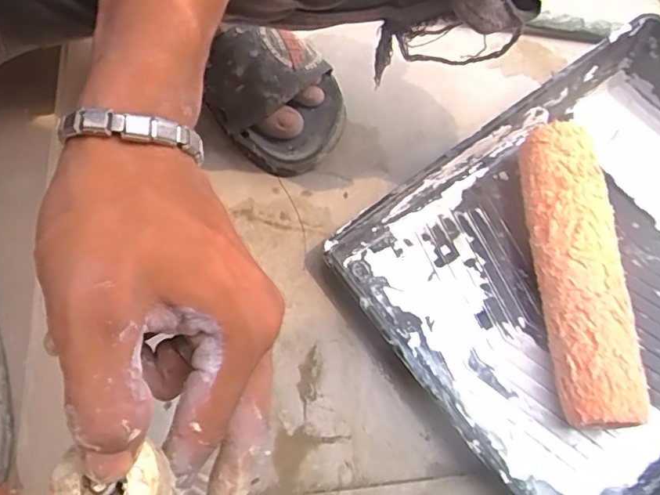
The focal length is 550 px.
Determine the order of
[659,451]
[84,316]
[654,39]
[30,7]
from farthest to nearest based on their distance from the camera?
[654,39]
[659,451]
[30,7]
[84,316]

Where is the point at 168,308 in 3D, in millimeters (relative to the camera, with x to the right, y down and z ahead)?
(-52, 20, 176)

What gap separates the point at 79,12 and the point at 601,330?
0.387 metres

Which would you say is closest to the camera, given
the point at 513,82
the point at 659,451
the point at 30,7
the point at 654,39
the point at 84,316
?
the point at 84,316

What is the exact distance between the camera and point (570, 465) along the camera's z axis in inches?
15.45

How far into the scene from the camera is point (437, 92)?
21.83 inches

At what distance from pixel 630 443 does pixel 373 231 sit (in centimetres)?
24.0

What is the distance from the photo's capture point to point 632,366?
372mm

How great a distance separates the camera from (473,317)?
43.6 centimetres

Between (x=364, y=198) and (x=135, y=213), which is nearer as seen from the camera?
(x=135, y=213)

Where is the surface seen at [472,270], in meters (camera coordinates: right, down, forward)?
(0.115, 0.019, 0.452)

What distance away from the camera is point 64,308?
0.153 meters

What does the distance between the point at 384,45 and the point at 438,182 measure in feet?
0.506

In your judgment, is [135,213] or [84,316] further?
[135,213]

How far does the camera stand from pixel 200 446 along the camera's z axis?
0.191 metres

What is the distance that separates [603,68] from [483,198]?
0.563 ft

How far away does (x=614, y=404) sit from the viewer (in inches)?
14.27

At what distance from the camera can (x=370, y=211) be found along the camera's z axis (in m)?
0.438

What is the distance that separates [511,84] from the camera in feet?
1.837

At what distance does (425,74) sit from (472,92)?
5.0 centimetres

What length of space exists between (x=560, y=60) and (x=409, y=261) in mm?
289

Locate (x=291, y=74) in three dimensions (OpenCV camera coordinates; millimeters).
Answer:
(-35, -158, 504)

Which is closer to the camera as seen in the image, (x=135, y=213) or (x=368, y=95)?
(x=135, y=213)
